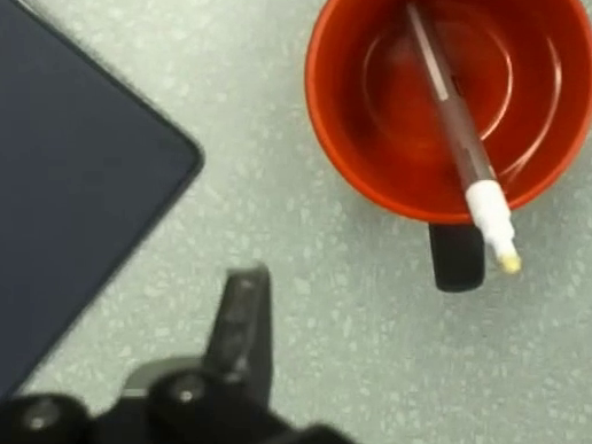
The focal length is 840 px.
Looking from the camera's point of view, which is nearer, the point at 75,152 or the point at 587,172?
the point at 587,172

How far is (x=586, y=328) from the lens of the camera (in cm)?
34.6

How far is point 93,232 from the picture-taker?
14.39 inches

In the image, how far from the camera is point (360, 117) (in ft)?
1.070

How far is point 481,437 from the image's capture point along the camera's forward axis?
14.27 inches

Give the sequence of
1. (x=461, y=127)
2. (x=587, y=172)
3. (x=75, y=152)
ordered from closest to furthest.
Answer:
(x=461, y=127)
(x=587, y=172)
(x=75, y=152)

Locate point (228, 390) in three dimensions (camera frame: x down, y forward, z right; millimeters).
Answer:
(23, 118, -9)

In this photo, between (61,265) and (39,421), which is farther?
(61,265)

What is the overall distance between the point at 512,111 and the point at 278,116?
0.318 feet

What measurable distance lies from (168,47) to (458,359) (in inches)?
7.12

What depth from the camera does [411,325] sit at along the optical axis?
359 millimetres

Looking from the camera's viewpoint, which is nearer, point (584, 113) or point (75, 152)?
point (584, 113)

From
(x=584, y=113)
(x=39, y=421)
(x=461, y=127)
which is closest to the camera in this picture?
(x=39, y=421)

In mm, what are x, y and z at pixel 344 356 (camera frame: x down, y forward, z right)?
(58, 365, 21)

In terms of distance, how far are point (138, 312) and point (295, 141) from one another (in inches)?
4.05

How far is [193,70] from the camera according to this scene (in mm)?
356

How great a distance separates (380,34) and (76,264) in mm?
163

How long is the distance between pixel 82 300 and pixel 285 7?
154mm

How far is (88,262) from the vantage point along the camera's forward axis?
368 mm

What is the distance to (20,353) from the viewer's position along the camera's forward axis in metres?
0.378

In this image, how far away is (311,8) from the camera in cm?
34.6

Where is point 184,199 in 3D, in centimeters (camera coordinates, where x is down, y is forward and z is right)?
(-1.0, 36.5, -4.8)

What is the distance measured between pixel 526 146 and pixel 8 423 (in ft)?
0.763
